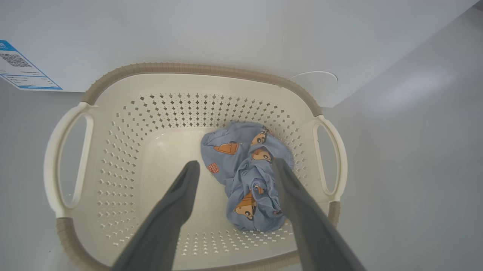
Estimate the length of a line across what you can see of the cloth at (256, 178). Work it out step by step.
True size ≈ 16.9 cm
Edge pixels: (233, 122), (277, 228)
Size in pixels = √((277 - 233)² + (228 - 122)²) = 115 px
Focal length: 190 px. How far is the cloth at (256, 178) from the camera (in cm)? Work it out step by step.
Distance = focal length × true size / size in pixels = 190 × 16.9 / 115 = 27.9 cm
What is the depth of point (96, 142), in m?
0.20
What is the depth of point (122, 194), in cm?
24.1
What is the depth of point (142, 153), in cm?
29.1
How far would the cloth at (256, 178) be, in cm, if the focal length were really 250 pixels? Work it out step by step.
Distance = focal length × true size / size in pixels = 250 × 16.9 / 115 = 36.7 cm
